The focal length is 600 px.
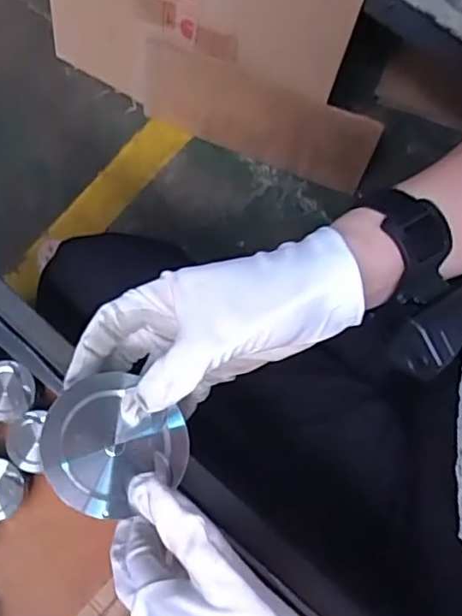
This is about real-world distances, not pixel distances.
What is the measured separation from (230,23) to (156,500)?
0.998 metres

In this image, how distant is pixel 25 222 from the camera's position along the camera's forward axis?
128.3cm

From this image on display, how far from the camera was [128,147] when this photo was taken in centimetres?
129.2

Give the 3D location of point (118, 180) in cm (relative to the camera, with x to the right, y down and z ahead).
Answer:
(-23.5, -24.8, 128.0)

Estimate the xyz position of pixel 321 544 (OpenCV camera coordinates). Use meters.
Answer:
(0.067, 0.178, 0.436)

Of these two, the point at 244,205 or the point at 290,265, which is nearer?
the point at 290,265

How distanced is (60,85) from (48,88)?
1.01 inches

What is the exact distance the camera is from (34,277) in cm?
117.2

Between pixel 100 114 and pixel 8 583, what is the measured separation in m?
0.963

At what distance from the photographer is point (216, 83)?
121.2 centimetres

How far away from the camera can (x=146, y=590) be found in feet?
0.924

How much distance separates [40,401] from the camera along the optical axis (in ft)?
2.337

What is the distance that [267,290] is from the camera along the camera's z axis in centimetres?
30.8

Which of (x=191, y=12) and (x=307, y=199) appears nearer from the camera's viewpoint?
(x=191, y=12)

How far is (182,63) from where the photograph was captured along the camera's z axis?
1277 millimetres

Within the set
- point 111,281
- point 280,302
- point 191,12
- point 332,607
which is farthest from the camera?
point 191,12

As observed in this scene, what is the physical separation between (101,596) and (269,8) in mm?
927

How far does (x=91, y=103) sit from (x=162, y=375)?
3.727ft

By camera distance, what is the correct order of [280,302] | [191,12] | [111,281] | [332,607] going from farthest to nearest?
[191,12] > [111,281] > [332,607] > [280,302]

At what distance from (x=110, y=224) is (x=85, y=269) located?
2.331 ft

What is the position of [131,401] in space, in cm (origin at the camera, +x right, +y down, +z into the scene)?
(-5.1, 4.8, 30.0)

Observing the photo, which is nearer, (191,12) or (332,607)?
(332,607)

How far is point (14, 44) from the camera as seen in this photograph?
1.389 m
